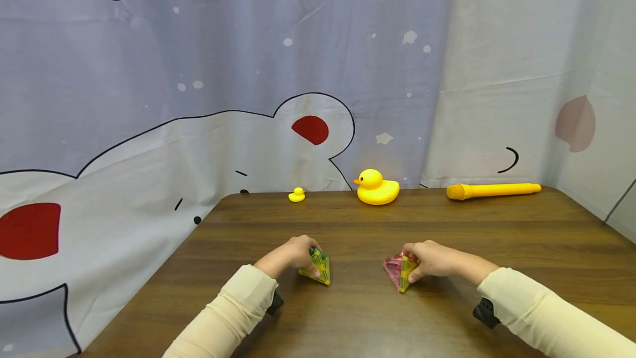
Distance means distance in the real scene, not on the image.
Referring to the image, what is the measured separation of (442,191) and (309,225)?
0.41 metres

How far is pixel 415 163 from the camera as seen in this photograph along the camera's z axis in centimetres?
72.0

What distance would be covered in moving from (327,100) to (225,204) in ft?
1.61

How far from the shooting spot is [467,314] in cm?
39.5

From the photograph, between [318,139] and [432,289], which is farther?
[318,139]

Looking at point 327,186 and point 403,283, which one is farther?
point 327,186

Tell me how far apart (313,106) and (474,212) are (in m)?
0.52

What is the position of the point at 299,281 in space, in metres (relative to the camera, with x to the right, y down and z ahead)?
(-0.045, 0.227, 0.493)

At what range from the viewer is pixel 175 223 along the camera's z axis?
0.67m

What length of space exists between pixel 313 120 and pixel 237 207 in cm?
38.4

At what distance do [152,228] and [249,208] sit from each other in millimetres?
249

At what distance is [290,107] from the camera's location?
2.196 feet

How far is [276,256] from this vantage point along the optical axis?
0.40 meters

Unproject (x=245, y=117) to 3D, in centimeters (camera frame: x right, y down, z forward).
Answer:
(-21.8, -19.9, 69.6)

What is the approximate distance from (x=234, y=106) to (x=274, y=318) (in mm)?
574

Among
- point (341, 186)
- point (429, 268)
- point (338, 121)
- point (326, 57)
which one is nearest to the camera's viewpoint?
point (429, 268)

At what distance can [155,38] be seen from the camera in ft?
1.86

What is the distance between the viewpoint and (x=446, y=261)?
1.244 feet

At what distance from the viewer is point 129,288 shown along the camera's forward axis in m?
0.50

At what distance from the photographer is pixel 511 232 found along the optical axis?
55.3 cm

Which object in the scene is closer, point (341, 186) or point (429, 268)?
point (429, 268)

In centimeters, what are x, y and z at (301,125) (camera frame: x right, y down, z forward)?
(-5.9, -17.4, 69.6)

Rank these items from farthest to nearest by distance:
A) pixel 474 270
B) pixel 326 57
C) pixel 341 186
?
pixel 341 186
pixel 326 57
pixel 474 270
